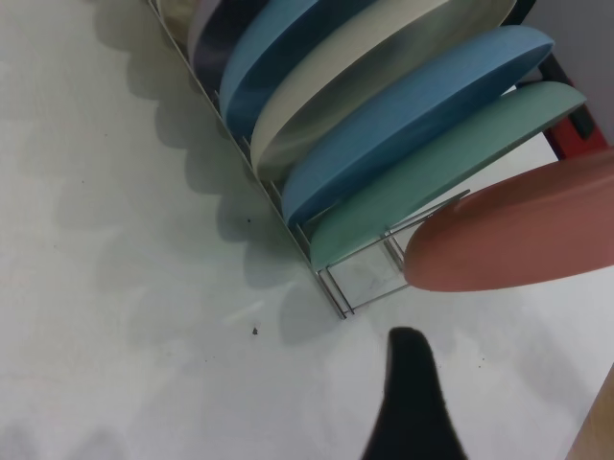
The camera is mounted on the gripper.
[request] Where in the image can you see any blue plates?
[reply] (403, 126)
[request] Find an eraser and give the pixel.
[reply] There isn't an eraser in this view.
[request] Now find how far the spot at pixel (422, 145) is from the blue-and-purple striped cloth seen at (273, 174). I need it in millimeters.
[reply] The camera can't see the blue-and-purple striped cloth from here.
